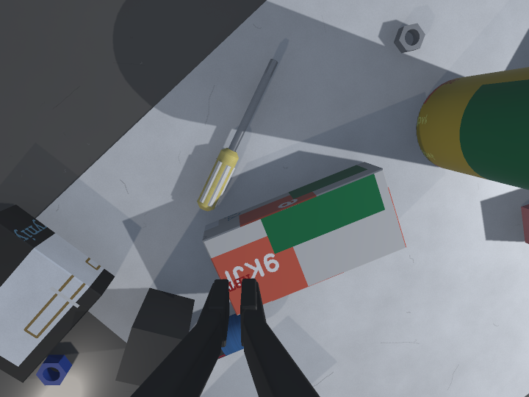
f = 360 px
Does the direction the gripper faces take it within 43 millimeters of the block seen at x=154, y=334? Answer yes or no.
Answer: No
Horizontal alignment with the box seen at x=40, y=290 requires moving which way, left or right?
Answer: Left
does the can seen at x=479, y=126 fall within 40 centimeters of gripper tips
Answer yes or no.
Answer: Yes
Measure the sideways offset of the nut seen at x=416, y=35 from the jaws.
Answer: 11.9 centimeters right
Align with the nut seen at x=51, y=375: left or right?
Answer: Left
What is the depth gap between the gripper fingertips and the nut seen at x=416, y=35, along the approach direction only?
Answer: Roughly 13.2 centimeters
